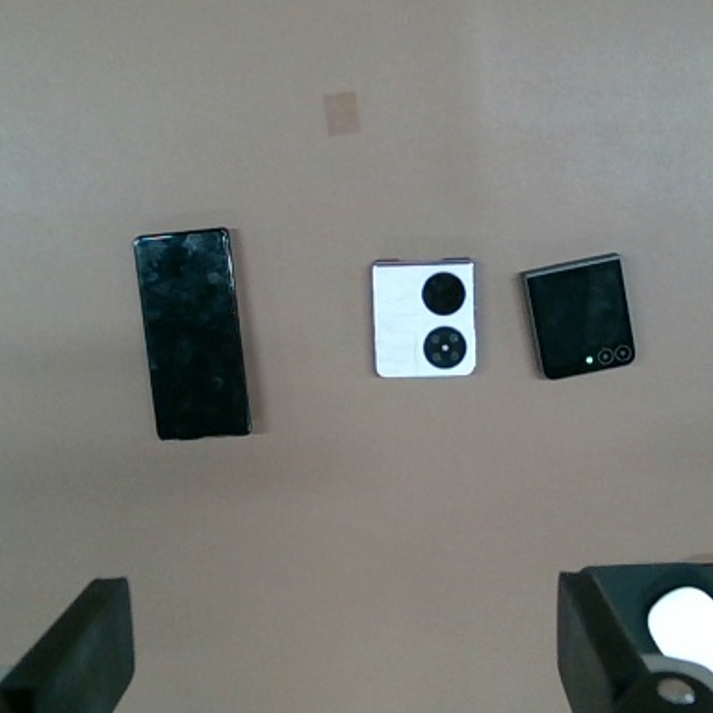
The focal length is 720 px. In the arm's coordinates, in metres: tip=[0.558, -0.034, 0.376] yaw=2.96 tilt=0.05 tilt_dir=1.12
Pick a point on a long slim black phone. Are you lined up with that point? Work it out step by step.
Long slim black phone: at (184, 270)
Spot straight below the gripper: (387, 331)
Gap right in the image ≈ -0.148 m
Gap up in the image ≈ 0.048 m
Image right, in the arm's axes = (cos(yaw), sin(yaw)) = (cos(2.96), sin(2.96)) = (-0.984, 0.181)
Image up, in the arm's axes = (-sin(yaw), cos(yaw)) = (-0.181, -0.984)
Move = gap right × image right + gap up × image up = -0.148 × (-0.984, 0.181) + 0.048 × (-0.181, -0.984) = (0.137, -0.074) m
Target = tip + move = (0.558, -0.034) + (0.137, -0.074) = (0.695, -0.108) m
Length of the move = √(0.137² + (-0.074)²) = 0.156 m
Lined up (within 0.02 m)? 0.156 ≥ 0.02, so no
